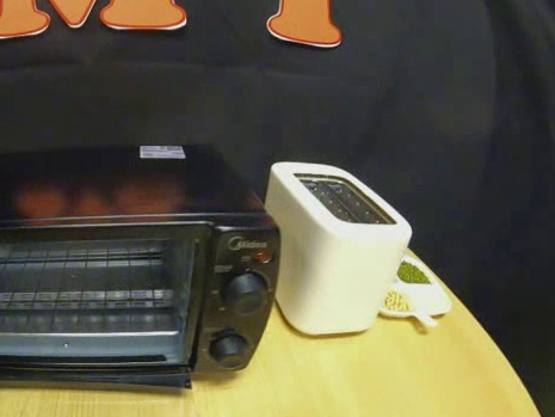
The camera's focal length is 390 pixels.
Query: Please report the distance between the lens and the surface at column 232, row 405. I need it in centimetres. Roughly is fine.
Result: 32 cm
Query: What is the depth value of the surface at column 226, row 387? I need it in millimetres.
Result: 336 mm
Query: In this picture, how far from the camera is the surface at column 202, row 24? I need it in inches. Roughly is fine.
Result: 24 in
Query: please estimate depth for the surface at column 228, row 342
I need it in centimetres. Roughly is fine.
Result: 30 cm
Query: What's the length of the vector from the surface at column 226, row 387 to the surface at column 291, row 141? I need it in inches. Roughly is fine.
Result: 21 in
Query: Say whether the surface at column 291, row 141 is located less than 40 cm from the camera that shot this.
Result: nope
